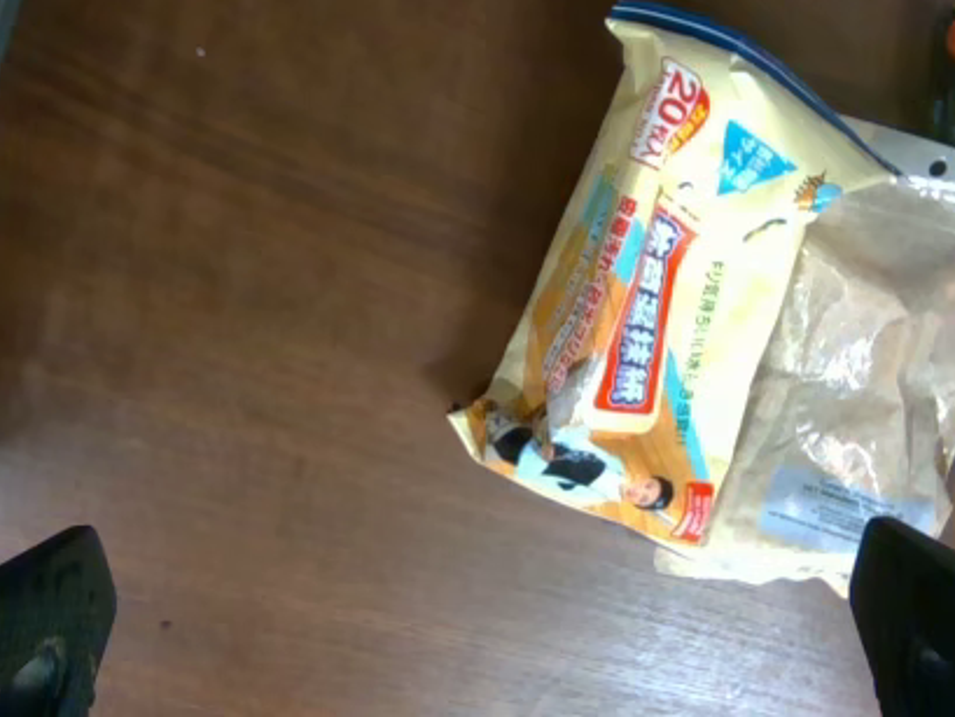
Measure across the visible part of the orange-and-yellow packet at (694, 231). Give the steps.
Actual span ≈ 19.2 cm
Edges: (585, 509), (765, 55)
Span in pixels = √((765 − 585)² + (509 − 55)²) = 488 px
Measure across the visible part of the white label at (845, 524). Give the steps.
Actual span ≈ 3.1 cm
Edges: (838, 552), (855, 489)
Span in pixels = √((855 − 838)² + (552 − 489)²) = 65 px
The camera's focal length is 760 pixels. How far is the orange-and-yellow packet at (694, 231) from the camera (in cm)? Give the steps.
Depth = focal length × actual span ÷ span in pixels = 760 × 19.2 ÷ 488 = 29.9 cm
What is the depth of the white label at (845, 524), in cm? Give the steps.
Depth = focal length × actual span ÷ span in pixels = 760 × 3.1 ÷ 65 = 36.2 cm
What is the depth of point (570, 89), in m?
0.332
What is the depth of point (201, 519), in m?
0.334
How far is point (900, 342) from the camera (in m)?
0.339
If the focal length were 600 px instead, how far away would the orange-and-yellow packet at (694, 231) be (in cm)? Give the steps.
Depth = focal length × actual span ÷ span in pixels = 600 × 19.2 ÷ 488 = 23.6 cm
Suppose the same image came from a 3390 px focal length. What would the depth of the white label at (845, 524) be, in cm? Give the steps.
Depth = focal length × actual span ÷ span in pixels = 3390 × 3.1 ÷ 65 = 161.7 cm
